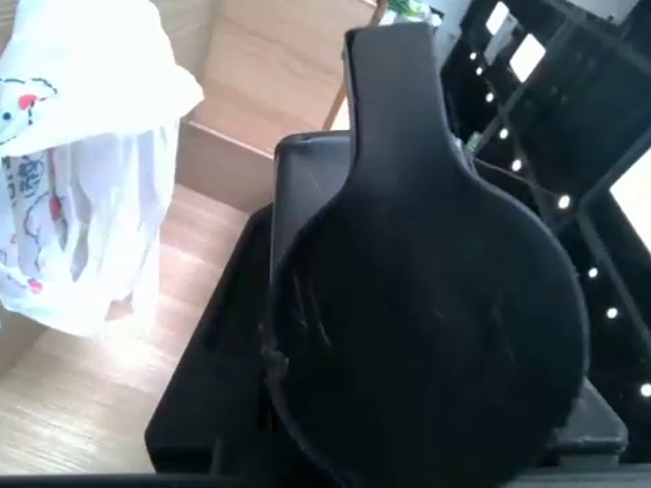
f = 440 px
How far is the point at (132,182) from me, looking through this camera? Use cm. About 51.7cm
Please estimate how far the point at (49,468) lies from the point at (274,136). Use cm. About 62.0cm
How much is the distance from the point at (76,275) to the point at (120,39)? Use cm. About 26.1cm
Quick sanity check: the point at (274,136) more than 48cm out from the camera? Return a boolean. True
